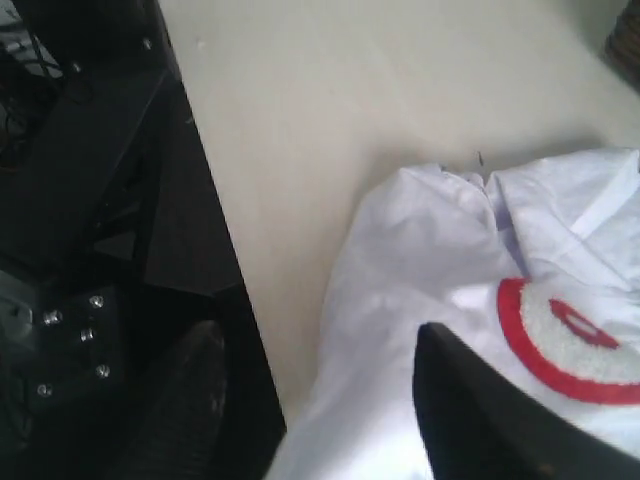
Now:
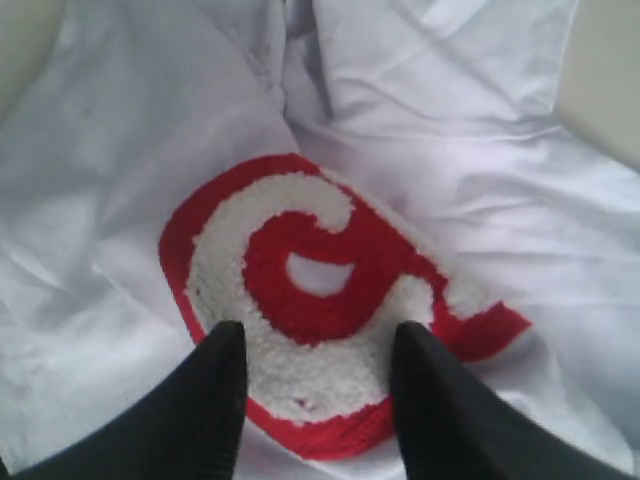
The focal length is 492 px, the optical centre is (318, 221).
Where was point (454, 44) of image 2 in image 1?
[589, 243]
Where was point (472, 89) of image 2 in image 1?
[604, 270]
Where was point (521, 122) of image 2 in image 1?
[633, 292]
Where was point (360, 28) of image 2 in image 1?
[542, 231]
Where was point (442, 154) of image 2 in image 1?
[592, 305]
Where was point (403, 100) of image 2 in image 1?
[568, 272]
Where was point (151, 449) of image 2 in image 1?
on the gripper
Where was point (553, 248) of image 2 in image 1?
out of view
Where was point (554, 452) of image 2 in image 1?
on the gripper
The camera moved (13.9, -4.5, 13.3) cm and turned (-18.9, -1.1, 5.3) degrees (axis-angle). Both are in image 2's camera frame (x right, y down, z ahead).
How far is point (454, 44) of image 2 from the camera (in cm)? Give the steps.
Same point in image 1: (589, 243)
Lens distortion: small
With the camera's turn undone = (589, 243) rotated by (18.9, 1.1, -5.3) degrees = (609, 48)
Parallax in x = 609 - 454 = 155 px
Pixels from centre = 609 - 318 = 291 px
Depth = (focal length * move right - pixels from centre * move ahead) / parallax = (492 * 13.9 - 291 * 13.3) / 155 = (6838.8 - 3870.3) / 155 = 2968.5 / 155 = 19.2 cm
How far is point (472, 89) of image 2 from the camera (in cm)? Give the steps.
Same point in image 1: (604, 270)
Lens distortion: small
With the camera's turn undone = (604, 270) rotated by (18.9, 1.1, -5.3) degrees = (622, 77)
Parallax in x = 622 - 472 = 150 px
Pixels from centre = 622 - 318 = 304 px
Depth = (focal length * move right - pixels from centre * move ahead) / parallax = (492 * 13.9 - 304 * 13.3) / 150 = (6838.8 - 4043.2) / 150 = 2795.6 / 150 = 18.6 cm
